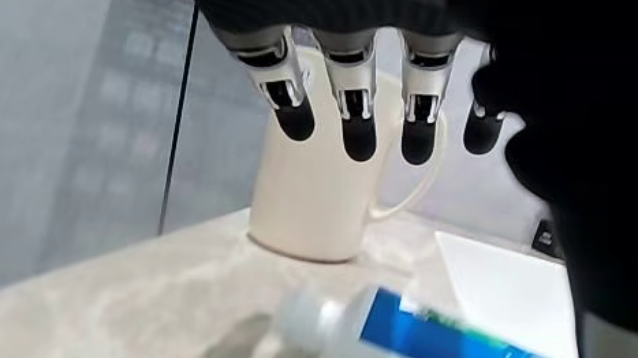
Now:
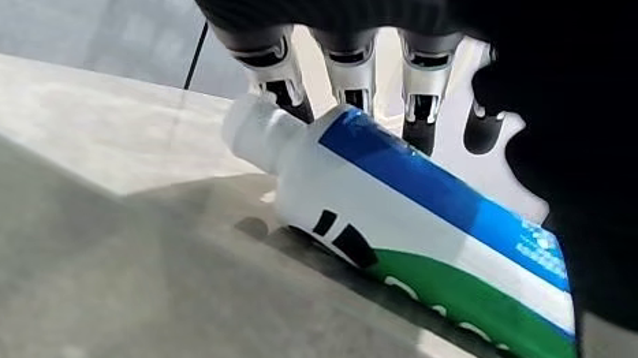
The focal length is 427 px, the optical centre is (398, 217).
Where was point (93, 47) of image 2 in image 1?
[70, 160]
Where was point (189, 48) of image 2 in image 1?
[165, 144]
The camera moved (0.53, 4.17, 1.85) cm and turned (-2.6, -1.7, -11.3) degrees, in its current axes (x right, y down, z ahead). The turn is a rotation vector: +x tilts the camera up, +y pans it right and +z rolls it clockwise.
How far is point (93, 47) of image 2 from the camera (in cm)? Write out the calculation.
In image 1: (70, 160)
Lens distortion: small
With the camera's turn undone = (70, 160) rotated by (2.6, 1.7, 11.3) degrees = (105, 80)
Shift in y = 80 - 47 = 33 px
Pixels from centre = 80 - 217 = -137 px
Depth = (focal length * move down - pixels from centre * move ahead) / shift = (427 * 4.17 - (-137) * 1.85) / 33 = (1780.59 - (-253.45)) / 33 = 2034.04 / 33 = 61.6 cm
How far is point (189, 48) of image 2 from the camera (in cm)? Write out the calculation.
In image 1: (165, 144)
Lens distortion: small
With the camera's turn undone = (165, 144) rotated by (2.6, 1.7, 11.3) degrees = (199, 82)
Shift in y = 82 - 48 = 34 px
Pixels from centre = 82 - 217 = -135 px
Depth = (focal length * move down - pixels from centre * move ahead) / shift = (427 * 4.17 - (-135) * 1.85) / 34 = (1780.59 - (-249.75)) / 34 = 2030.34 / 34 = 59.7 cm
